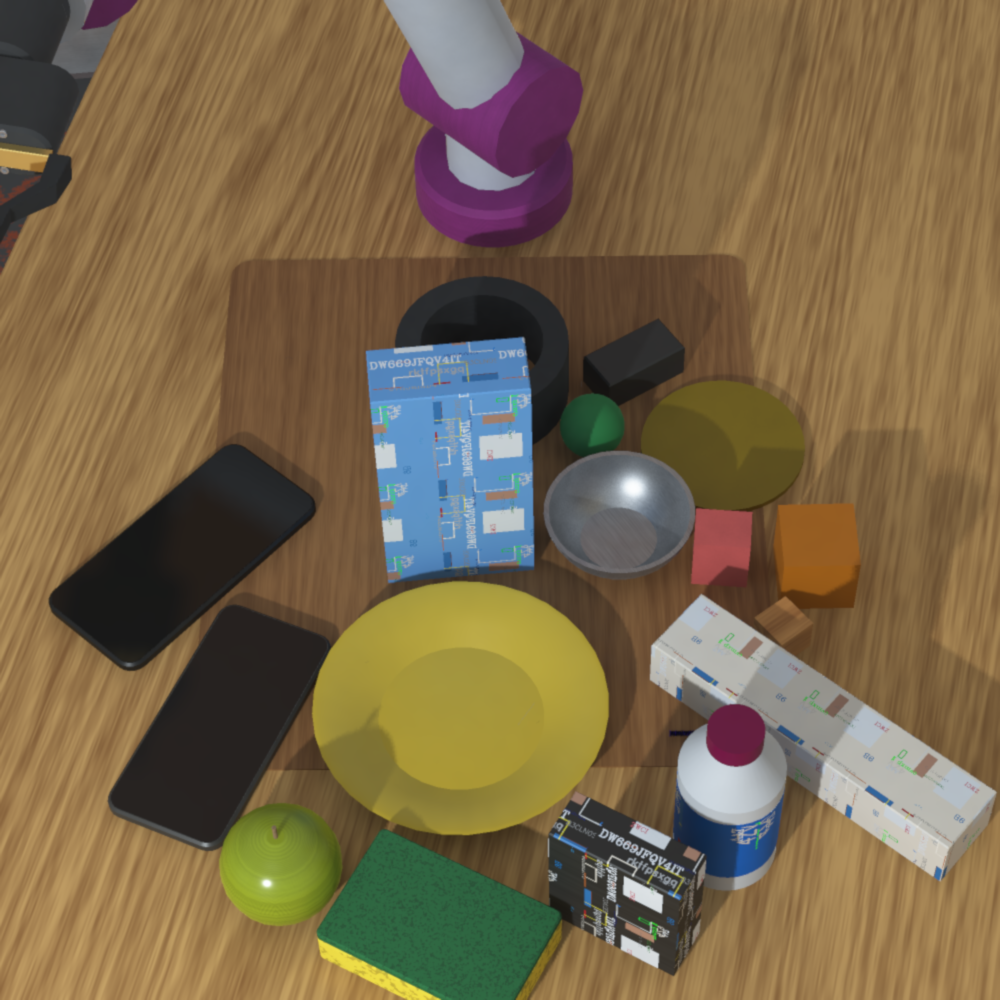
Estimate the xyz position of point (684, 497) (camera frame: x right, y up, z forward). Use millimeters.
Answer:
(110, 1, 1479)

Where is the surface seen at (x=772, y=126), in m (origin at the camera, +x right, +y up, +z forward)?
(0.187, 0.256, 1.701)

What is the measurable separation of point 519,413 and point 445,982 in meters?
0.309

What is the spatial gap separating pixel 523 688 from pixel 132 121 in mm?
539

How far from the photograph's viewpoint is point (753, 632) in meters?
1.410

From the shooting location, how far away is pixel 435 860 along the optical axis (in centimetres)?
134.0

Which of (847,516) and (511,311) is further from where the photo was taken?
(511,311)

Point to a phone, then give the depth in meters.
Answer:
(181, 556), 1.486 meters

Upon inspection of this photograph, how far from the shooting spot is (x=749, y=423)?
60.71 inches

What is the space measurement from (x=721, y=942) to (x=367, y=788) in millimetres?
213

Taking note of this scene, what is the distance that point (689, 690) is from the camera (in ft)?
4.630

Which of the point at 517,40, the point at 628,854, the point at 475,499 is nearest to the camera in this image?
the point at 628,854

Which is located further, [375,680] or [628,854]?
[375,680]

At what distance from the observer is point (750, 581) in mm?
1477

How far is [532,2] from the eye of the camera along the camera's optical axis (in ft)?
5.837

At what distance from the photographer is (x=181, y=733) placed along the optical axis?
1.413 meters

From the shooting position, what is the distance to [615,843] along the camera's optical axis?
127.4cm

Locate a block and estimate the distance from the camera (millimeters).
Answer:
[634, 363], 1544 millimeters

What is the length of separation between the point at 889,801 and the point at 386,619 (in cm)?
31.0
